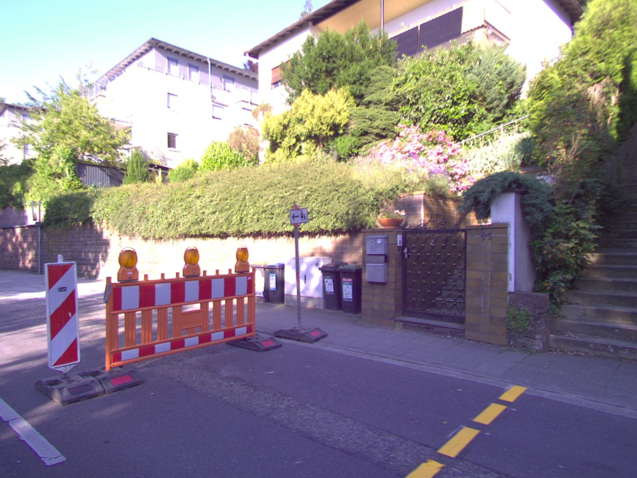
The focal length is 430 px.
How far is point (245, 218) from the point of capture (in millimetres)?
10417

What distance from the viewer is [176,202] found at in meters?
12.9

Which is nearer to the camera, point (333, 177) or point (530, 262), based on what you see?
point (530, 262)

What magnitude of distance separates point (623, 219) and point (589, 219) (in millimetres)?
2352

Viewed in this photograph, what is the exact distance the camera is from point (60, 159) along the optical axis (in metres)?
20.8

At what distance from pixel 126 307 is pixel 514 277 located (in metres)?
7.94

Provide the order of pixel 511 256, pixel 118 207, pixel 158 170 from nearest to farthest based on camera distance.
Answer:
pixel 511 256, pixel 118 207, pixel 158 170

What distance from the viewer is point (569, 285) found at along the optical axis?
20.3 feet

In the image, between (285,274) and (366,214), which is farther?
(285,274)

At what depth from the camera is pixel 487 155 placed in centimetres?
1188

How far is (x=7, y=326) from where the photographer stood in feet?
24.5

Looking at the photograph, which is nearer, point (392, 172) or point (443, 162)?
point (392, 172)

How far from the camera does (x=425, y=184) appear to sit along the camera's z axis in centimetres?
804

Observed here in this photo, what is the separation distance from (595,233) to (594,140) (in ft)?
4.14

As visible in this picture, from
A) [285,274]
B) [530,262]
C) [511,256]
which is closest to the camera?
[511,256]

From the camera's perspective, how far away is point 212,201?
11466 mm

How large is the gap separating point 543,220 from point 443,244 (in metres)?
2.02

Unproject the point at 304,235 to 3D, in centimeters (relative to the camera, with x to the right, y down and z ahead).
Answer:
(-33, -8, 971)

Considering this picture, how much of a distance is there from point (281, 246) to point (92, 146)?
15.8 metres

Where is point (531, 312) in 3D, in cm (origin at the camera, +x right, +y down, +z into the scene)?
(276, 93, 569)

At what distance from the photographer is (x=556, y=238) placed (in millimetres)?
6700

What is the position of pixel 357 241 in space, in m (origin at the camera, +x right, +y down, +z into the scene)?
(0.78, 0.05, 8.79)

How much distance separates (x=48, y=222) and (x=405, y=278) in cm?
1816
